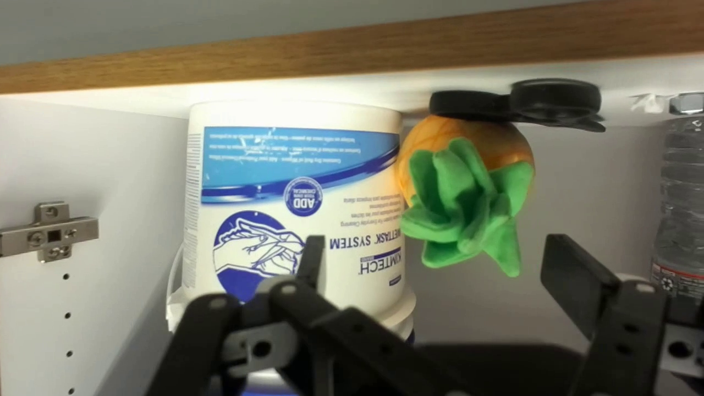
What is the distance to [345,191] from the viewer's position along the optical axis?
0.247m

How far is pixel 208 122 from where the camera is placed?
0.248m

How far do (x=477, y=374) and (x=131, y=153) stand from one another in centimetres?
35.6

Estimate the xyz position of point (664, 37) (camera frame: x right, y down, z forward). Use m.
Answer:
(0.092, -0.048, 0.119)

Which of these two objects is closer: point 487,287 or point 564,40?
point 564,40

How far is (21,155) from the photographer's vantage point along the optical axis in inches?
11.01

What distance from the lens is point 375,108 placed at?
0.259m

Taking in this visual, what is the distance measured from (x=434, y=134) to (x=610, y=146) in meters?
0.230

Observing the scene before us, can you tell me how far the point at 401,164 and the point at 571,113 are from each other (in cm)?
11.1

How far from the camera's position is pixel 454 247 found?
0.188 m

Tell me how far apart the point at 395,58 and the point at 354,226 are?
125 millimetres

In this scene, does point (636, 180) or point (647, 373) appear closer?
point (647, 373)

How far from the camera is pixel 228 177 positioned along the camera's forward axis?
242 millimetres

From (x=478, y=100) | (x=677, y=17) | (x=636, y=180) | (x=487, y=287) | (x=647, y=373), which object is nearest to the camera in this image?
(x=647, y=373)

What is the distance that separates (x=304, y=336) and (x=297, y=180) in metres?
0.149

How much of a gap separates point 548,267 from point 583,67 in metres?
0.074

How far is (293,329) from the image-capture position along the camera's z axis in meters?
0.104

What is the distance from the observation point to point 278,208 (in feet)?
0.782

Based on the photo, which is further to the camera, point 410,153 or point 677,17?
point 410,153

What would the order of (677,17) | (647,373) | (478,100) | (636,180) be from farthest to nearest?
(636,180) > (478,100) > (677,17) > (647,373)

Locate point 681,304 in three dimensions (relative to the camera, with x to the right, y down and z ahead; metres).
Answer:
(0.094, 0.030, 0.115)

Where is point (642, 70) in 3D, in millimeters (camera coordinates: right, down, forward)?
(99, -44, 138)

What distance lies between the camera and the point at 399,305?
0.290 meters
